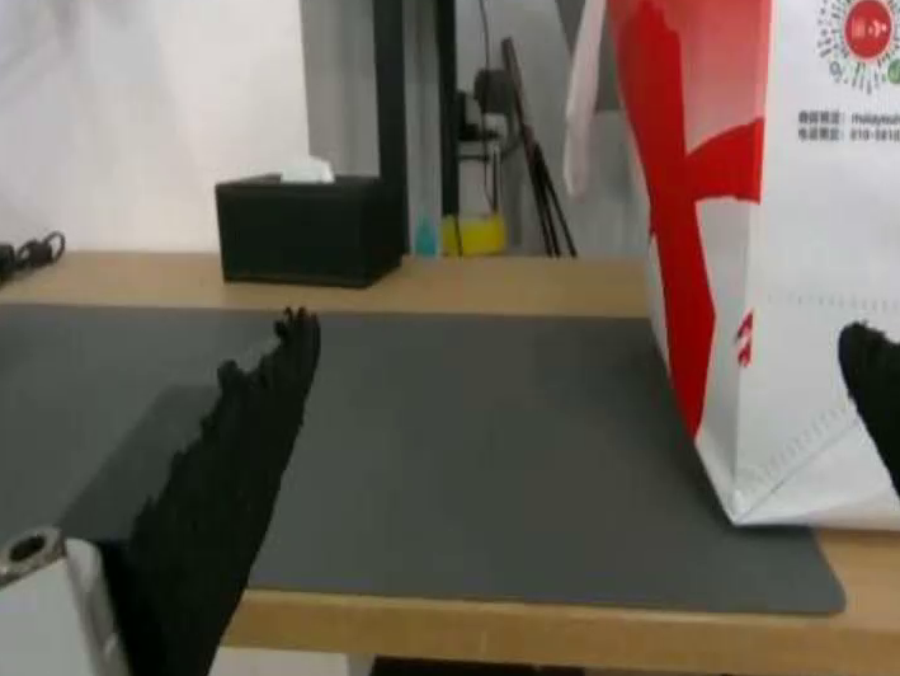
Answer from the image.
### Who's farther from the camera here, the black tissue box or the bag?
Out of the black tissue box and the bag, the one further from the camera is the black tissue box.

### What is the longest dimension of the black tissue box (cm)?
From one end to the other, the black tissue box is roughly 22.2 centimetres.

